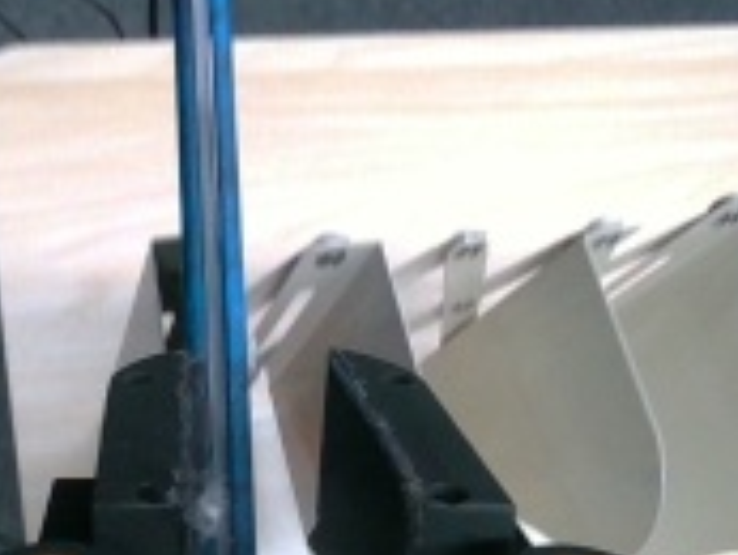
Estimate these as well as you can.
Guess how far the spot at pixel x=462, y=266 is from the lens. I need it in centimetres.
31.5 cm
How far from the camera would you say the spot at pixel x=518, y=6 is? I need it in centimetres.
150.0 cm
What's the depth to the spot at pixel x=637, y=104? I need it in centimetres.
57.2 cm
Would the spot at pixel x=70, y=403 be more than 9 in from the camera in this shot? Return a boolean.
True
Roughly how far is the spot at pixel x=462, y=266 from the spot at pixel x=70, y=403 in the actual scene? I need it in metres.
0.179 m
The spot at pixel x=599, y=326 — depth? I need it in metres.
0.305 m
